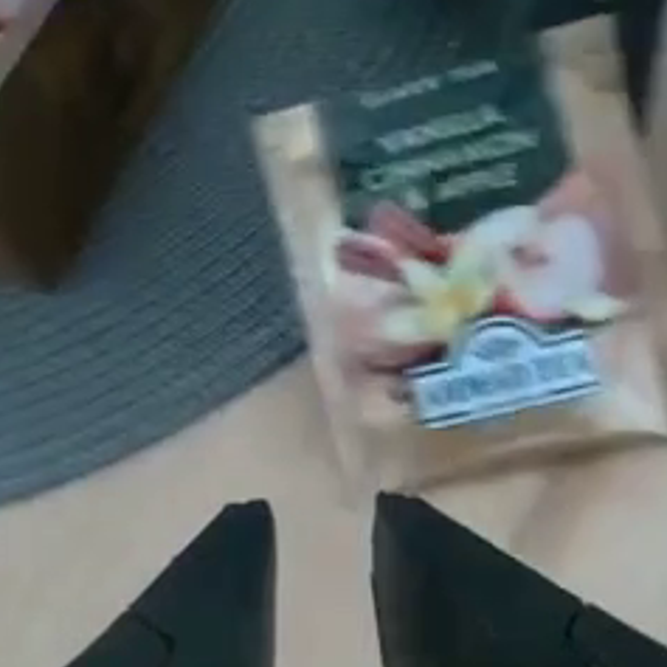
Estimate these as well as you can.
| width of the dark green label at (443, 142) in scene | 28 millimeters |
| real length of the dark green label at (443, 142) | 40 millimeters |
